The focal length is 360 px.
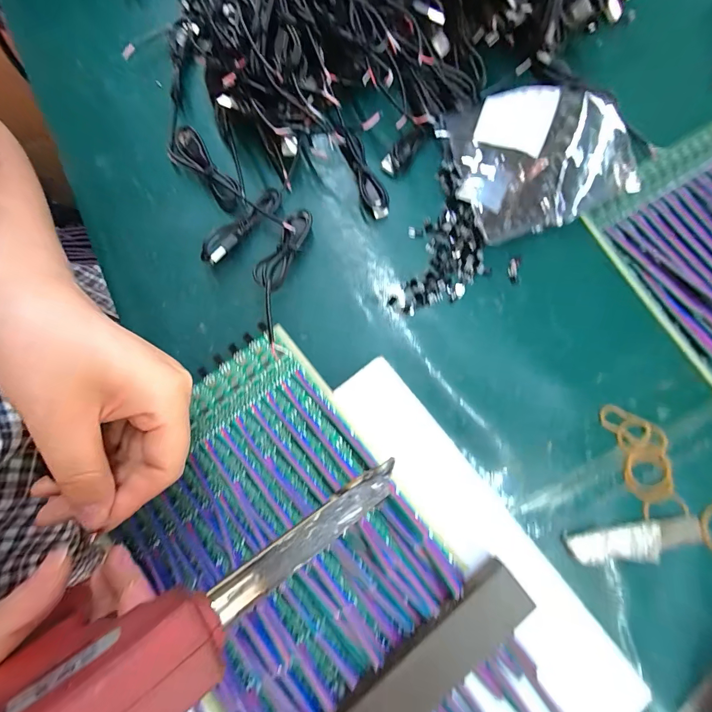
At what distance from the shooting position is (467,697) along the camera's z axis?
0.207 m

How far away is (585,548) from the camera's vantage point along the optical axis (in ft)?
0.820

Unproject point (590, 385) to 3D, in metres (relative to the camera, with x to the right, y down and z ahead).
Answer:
(0.180, 0.023, 0.275)

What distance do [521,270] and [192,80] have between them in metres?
0.319

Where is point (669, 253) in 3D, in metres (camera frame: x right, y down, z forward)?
(0.253, -0.083, 0.289)

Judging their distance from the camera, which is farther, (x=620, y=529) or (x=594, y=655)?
(x=620, y=529)

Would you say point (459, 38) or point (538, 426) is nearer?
point (538, 426)

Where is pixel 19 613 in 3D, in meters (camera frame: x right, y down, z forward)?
(-0.131, 0.100, 0.140)

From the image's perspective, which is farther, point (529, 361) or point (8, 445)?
point (529, 361)

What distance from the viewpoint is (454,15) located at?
0.963 ft

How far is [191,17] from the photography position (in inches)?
12.73

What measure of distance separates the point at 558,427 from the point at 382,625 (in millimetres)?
181

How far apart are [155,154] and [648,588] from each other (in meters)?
0.501

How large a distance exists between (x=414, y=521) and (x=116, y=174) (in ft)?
1.173

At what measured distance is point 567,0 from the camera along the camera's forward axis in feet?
0.936

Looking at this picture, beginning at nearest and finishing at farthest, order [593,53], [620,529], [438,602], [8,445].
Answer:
1. [8,445]
2. [438,602]
3. [620,529]
4. [593,53]

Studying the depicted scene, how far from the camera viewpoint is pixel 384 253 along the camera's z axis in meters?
0.296

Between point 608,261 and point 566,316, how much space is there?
62mm

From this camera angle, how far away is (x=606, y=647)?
214 mm

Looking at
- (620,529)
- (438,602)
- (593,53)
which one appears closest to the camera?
(438,602)

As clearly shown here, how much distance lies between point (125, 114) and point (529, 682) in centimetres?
50.8

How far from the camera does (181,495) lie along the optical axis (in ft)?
0.729

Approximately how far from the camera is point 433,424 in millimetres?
236
